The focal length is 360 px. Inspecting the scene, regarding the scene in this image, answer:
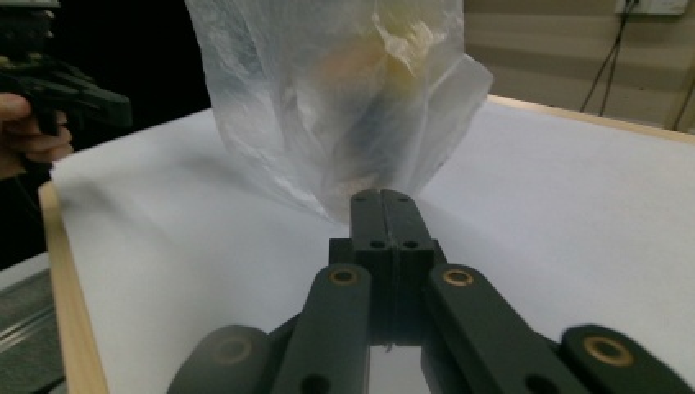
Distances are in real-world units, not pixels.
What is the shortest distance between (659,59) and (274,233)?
1.452 metres

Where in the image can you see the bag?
[345,91]

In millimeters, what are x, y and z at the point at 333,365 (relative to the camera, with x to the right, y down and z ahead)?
(-2, 23, 48)

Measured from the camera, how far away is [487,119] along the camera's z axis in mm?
450

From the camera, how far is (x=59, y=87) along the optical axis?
301 mm

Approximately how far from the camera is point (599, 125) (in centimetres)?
40.3

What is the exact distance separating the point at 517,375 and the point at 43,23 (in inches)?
17.11

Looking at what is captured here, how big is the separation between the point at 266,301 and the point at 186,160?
0.280 metres

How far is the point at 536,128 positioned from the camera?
413 millimetres

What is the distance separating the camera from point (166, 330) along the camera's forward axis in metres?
0.244

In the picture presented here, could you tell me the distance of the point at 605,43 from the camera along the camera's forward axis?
1.245 meters

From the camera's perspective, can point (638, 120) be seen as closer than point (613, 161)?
No

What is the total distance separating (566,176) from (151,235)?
394mm

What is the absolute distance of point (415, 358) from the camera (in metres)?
0.207

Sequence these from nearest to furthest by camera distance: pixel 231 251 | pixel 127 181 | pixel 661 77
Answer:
pixel 231 251 < pixel 127 181 < pixel 661 77

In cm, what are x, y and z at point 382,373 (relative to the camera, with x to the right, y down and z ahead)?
(2.0, 10.1, 20.2)

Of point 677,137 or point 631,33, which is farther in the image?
point 631,33

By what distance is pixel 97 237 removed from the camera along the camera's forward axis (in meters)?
0.345
